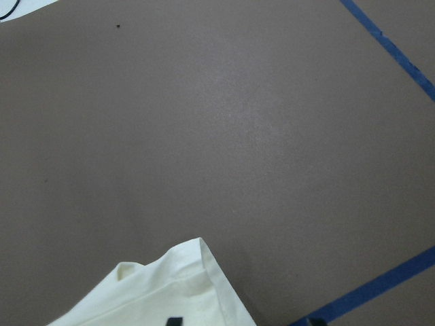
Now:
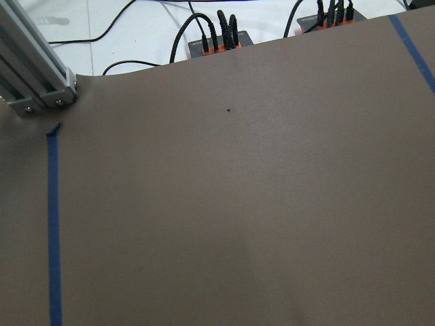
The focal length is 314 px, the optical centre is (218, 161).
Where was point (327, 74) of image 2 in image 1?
out of view
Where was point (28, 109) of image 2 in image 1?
out of view
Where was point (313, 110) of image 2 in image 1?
out of view
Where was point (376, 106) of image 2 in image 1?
out of view
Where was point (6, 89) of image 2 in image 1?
out of view
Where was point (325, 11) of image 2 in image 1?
out of view
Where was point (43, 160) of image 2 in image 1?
out of view
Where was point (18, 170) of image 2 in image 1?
out of view
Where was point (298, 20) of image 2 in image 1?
out of view
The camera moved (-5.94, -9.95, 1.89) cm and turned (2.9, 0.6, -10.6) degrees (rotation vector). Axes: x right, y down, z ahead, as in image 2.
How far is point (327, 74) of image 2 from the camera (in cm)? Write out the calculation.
In image 1: out of view, so can't triangulate
Estimated depth ≈ 34.3 cm
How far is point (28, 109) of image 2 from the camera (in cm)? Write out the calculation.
In image 1: out of view, so can't triangulate
Estimated depth ≈ 32.8 cm
